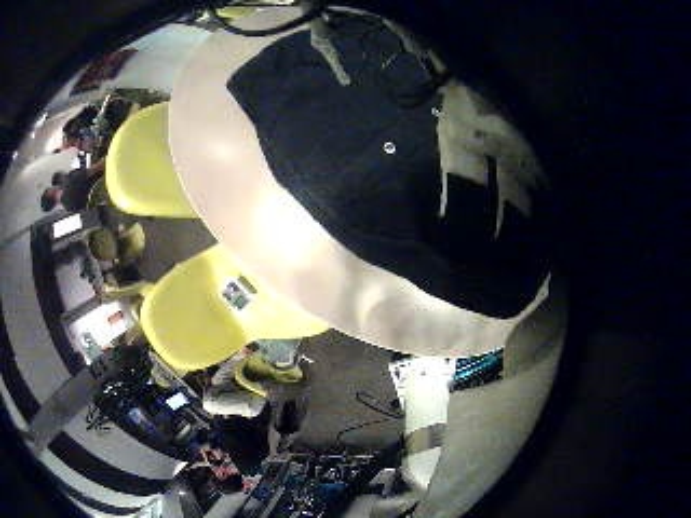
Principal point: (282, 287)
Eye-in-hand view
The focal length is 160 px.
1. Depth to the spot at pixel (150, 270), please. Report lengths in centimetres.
217.5 cm
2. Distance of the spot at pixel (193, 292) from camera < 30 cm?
No
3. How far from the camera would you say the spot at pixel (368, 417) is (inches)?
51.2 in
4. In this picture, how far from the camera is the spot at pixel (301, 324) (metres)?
0.638 m
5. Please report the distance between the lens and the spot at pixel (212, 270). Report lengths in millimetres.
725 mm
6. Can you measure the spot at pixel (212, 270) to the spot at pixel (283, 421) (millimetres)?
1269 mm
